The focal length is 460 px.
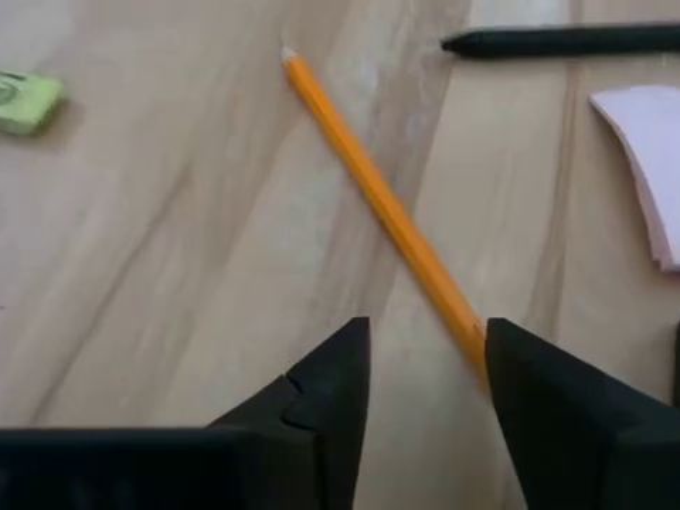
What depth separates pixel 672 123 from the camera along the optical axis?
0.480 feet

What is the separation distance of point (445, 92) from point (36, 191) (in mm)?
136

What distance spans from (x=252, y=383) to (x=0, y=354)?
0.064 meters

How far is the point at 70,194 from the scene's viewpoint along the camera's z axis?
0.145 m

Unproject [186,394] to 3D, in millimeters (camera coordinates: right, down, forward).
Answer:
(-37, 34, 116)

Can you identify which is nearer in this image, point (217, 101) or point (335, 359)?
point (335, 359)

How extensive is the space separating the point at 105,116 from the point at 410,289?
11.6 centimetres

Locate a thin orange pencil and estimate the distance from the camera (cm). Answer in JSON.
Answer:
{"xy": [384, 213], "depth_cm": 13.4}

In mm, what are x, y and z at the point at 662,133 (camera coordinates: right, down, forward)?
(108, -41, 143)

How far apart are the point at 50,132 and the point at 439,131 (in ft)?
0.418

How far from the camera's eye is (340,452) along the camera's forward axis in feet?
0.238

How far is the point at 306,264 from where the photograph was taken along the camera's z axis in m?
0.132

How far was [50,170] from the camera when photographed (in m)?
0.149

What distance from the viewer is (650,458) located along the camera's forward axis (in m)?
0.045

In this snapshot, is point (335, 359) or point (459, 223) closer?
point (335, 359)

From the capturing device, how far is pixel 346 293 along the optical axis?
127 millimetres

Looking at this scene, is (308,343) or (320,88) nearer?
(308,343)

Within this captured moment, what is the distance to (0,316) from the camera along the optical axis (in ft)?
0.417
